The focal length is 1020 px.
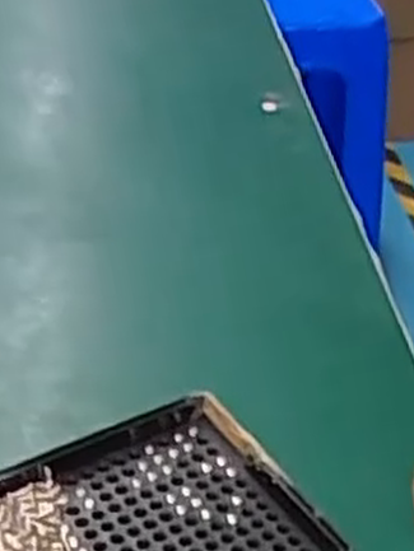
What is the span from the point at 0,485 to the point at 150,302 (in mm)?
147

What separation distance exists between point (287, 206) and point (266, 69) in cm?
15.7

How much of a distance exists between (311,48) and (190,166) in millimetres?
940

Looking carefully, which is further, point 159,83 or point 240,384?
point 159,83

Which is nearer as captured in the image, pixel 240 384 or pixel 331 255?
pixel 240 384

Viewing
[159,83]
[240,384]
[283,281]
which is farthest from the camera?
[159,83]

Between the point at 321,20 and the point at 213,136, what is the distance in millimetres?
910

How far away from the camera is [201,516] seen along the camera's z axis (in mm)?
325

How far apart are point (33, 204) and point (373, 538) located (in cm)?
25.0

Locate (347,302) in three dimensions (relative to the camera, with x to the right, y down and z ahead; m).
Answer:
(0.063, 0.012, 0.455)

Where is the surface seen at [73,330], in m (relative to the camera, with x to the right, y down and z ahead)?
(-0.056, 0.023, 0.430)

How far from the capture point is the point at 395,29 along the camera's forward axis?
193.1 cm

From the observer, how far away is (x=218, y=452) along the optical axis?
0.349 m

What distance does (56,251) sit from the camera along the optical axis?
0.469m

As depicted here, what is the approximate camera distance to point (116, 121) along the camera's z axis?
0.580 m

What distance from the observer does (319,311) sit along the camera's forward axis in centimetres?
44.9

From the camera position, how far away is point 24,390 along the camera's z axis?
392 millimetres

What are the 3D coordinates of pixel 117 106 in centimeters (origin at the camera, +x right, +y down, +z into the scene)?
(-4.9, -9.3, 59.0)

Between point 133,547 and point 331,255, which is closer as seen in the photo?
point 133,547

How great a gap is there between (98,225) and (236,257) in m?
0.068

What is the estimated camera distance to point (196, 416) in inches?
14.25

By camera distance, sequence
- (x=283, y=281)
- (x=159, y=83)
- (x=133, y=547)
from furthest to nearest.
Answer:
(x=159, y=83) → (x=283, y=281) → (x=133, y=547)

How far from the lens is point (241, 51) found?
67.1cm
